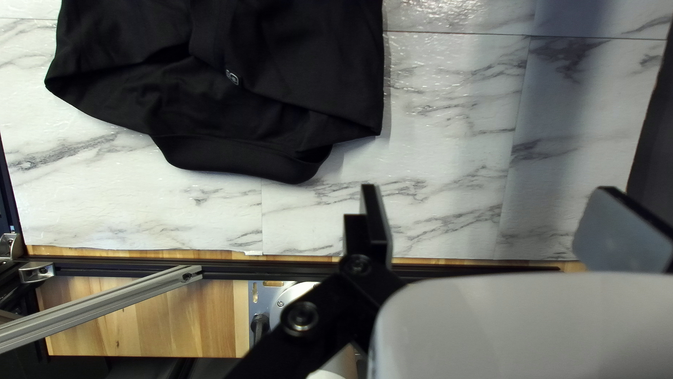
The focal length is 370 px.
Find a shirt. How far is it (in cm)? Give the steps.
Position in the image: (281, 77)
Opposite edges: (51, 92), (383, 92)
Apparent size = 383 - 51 = 332 px
Real size: about 36.1 cm
Depth = focal length * real size / apparent size = 370 * 36.1 / 332 = 40.2 cm
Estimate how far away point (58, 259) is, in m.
0.474
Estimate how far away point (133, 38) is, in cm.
39.8
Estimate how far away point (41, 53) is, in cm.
40.9
